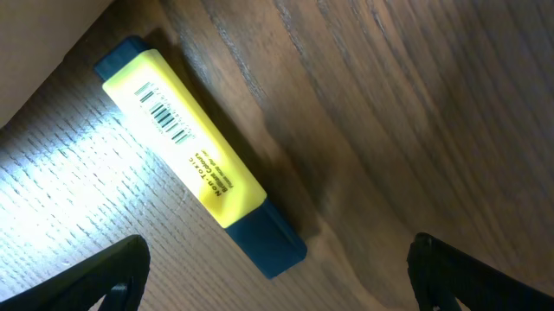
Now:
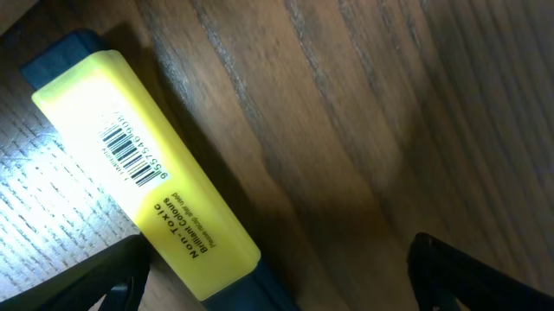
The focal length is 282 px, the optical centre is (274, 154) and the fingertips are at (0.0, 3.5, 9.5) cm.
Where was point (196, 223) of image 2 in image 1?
[218, 170]
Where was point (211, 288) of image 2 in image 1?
[232, 218]
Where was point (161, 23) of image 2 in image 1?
[184, 26]
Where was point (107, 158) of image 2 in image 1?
[155, 126]
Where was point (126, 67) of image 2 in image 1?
[163, 61]
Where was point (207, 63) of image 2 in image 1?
[219, 53]
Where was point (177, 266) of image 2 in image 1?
[206, 202]
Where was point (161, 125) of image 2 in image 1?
[190, 101]
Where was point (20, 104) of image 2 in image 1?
[89, 92]
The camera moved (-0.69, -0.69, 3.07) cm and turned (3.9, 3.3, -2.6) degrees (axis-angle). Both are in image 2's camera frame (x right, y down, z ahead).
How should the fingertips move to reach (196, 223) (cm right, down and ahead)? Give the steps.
In image 1: (218, 170)
Lens distortion: small
With the camera's turn undone = (218, 170) rotated by (-3.9, -3.3, 2.6) degrees = (199, 187)
Parallax in y = 187 - 223 = -36 px
Pixels from centre = 187 - 154 = 33 px
Depth = (focal length * move down - pixels from centre * move ahead) / parallax = (282 * (-0.69) - 33 * 3.07) / (-36) = (-194.58 - 101.31) / (-36) = -295.89 / (-36) = 8.2 cm
Right of the camera = (x - centre x) * depth / focal length = (196 - 274) * 8.2 / 282 = -2.3 cm
Down from the camera = (y - centre y) * depth / focal length = (223 - 154) * 8.2 / 282 = 2.0 cm
From the fingertips = (right, down, depth) - fingertips = (-2.3, 2.0, 8.2) - (0.0, 3.5, 9.5) = (-2.3, -1.5, -1.3) cm
If I closed now, would that point be between the fingertips? no
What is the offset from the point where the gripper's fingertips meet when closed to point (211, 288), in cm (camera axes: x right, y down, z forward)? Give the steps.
In image 1: (232, 218)
Lens distortion: small
With the camera's turn undone = (232, 218) rotated by (-3.9, -3.3, 2.6) degrees = (211, 237)
Parallax in y = 237 - 288 = -51 px
Pixels from centre = 237 - 154 = 83 px
Depth = (focal length * move down - pixels from centre * move ahead) / parallax = (282 * (-0.69) - 83 * 3.07) / (-51) = (-194.58 - 254.81) / (-51) = -449.39 / (-51) = 8.8 cm
Right of the camera = (x - centre x) * depth / focal length = (211 - 274) * 8.8 / 282 = -2.0 cm
Down from the camera = (y - centre y) * depth / focal length = (288 - 154) * 8.8 / 282 = 4.2 cm
From the fingertips = (right, down, depth) - fingertips = (-2.0, 4.2, 8.8) - (0.0, 3.5, 9.5) = (-2.0, 0.7, -0.7) cm
If I closed now, would that point be between the fingertips? yes
